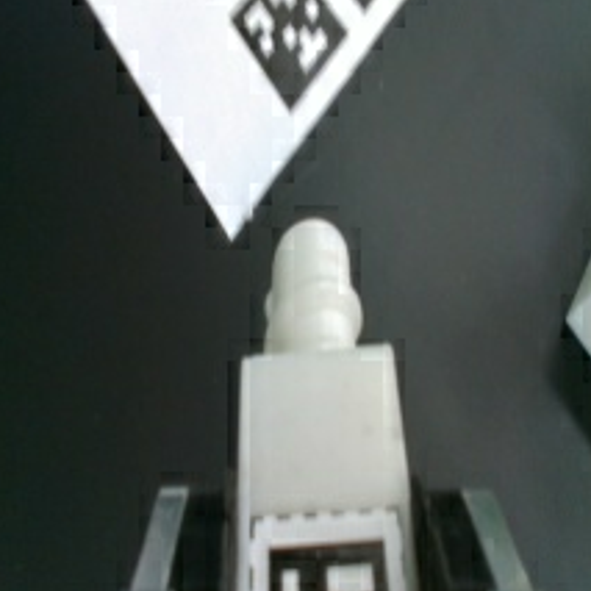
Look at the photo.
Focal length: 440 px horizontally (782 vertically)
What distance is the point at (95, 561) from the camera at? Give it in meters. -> 0.170 m.
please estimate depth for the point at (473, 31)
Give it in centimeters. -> 26.1 cm.
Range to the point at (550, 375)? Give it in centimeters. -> 20.8 cm.
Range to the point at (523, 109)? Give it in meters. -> 0.249 m.
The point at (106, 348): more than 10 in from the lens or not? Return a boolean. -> False
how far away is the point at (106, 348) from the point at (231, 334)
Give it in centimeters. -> 5.4 cm.
